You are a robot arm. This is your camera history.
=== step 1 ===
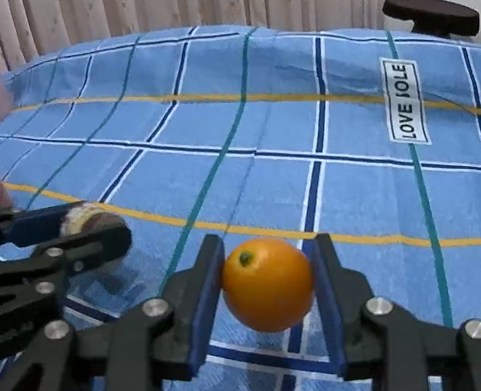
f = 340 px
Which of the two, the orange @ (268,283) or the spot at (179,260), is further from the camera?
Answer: the spot at (179,260)
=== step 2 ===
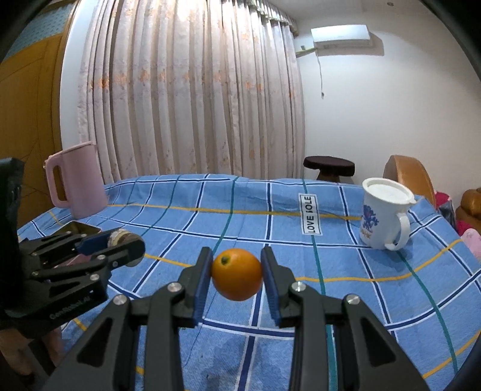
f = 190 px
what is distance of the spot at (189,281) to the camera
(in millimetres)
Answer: roughly 86 mm
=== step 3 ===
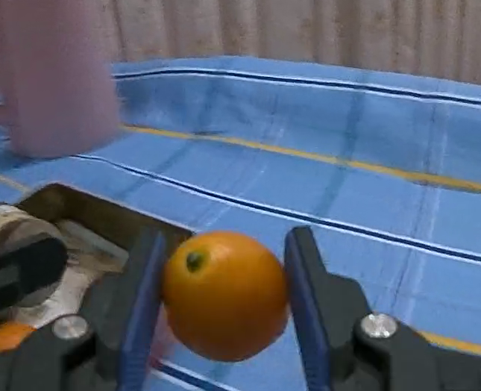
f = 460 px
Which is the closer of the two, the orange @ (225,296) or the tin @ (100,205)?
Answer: the orange
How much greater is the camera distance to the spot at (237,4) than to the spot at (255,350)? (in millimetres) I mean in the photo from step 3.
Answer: roughly 1058 mm
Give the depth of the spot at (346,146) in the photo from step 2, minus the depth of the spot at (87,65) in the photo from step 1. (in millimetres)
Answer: 1606 mm
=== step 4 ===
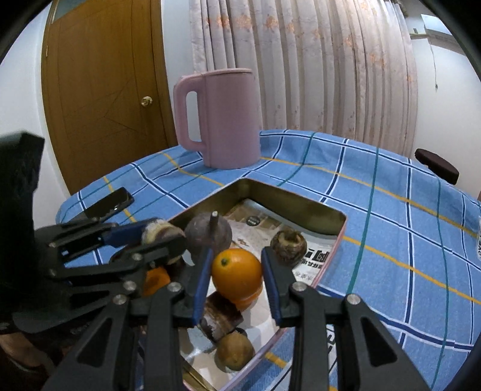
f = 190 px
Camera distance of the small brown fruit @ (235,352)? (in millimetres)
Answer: roughly 92 mm
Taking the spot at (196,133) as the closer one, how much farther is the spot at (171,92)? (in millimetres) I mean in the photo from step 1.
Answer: roughly 52 mm
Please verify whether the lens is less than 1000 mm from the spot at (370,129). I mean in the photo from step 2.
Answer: no
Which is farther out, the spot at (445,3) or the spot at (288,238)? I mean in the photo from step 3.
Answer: the spot at (445,3)
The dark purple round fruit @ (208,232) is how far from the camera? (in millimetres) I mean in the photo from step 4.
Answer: roughly 169 mm
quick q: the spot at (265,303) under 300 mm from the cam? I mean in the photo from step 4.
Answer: yes
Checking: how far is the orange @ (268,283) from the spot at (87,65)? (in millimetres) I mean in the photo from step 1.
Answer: roughly 422 mm
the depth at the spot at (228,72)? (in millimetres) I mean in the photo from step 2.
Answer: roughly 1278 mm
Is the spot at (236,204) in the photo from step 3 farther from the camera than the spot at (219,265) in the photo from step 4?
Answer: yes
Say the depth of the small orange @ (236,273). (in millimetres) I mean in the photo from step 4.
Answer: roughly 101 mm
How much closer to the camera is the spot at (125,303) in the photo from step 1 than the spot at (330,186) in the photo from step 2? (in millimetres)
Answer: 172 mm
